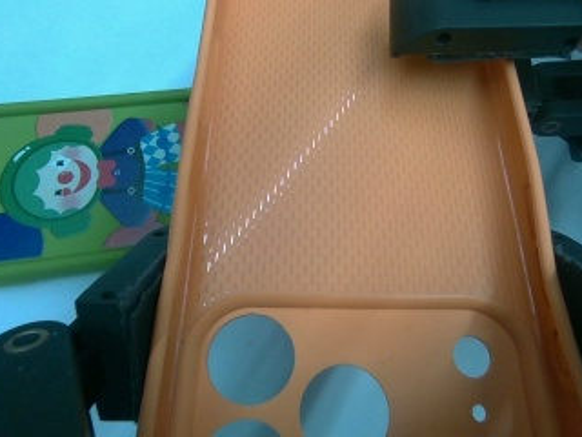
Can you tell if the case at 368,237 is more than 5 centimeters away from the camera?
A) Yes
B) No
A) Yes

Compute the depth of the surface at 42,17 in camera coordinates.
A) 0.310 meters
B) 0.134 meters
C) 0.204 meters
C) 0.204 meters

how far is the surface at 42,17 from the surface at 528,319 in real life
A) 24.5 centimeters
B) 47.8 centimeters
A) 24.5 centimeters

